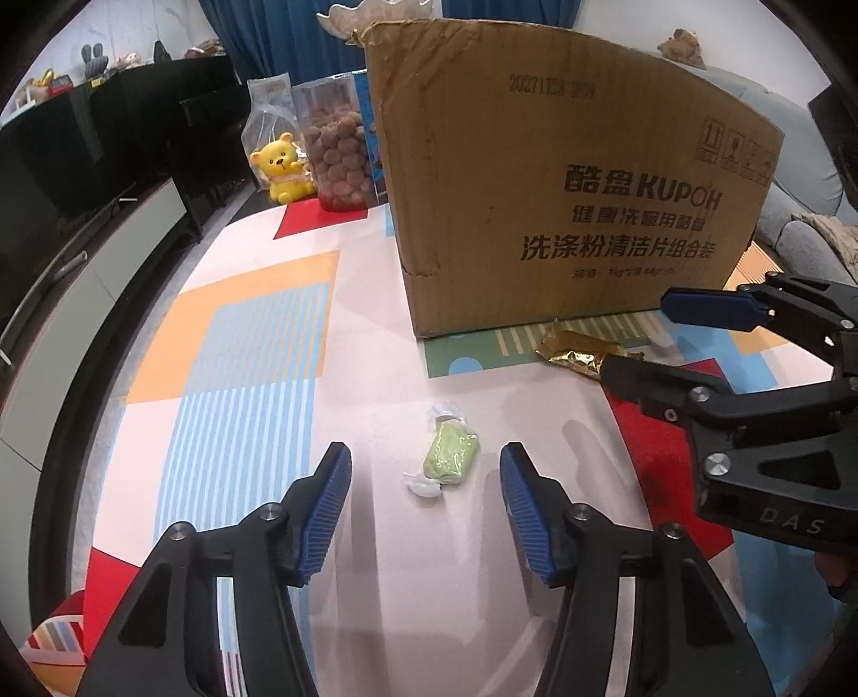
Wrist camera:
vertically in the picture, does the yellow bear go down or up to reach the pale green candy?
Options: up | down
down
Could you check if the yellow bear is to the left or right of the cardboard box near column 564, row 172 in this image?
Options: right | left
left
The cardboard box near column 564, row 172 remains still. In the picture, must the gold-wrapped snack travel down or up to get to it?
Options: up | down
up
